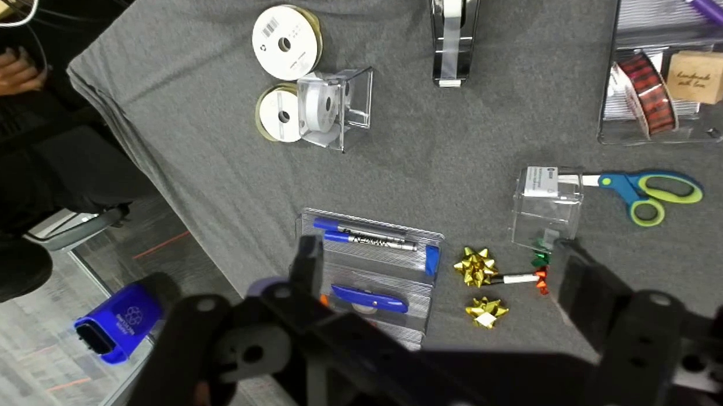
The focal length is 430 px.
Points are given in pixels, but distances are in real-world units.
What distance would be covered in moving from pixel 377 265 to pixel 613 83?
1.493ft

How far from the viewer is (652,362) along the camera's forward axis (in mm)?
83

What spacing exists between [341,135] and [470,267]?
308 mm

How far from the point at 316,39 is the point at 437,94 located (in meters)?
0.19

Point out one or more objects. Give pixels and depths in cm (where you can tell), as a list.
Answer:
- green bow (540, 259)
- grey cloth (448, 155): 65.0 cm
- marker (519, 278): 69.8 cm

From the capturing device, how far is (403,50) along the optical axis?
59.6cm

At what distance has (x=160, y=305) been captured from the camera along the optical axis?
2.34 metres

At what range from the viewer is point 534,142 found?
1.984 ft

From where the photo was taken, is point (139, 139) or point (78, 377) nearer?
point (139, 139)

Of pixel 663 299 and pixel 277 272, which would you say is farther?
pixel 277 272

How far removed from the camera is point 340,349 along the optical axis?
85 millimetres

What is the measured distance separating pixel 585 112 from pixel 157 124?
702 mm

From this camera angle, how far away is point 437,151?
652mm

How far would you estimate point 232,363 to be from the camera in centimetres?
11.1

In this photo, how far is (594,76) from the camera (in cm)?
54.6

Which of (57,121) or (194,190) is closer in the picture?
(57,121)

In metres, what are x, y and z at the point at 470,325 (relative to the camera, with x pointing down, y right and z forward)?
(0.229, 0.203, 0.793)

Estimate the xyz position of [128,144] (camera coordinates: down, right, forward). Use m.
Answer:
(-0.111, -0.446, 0.817)
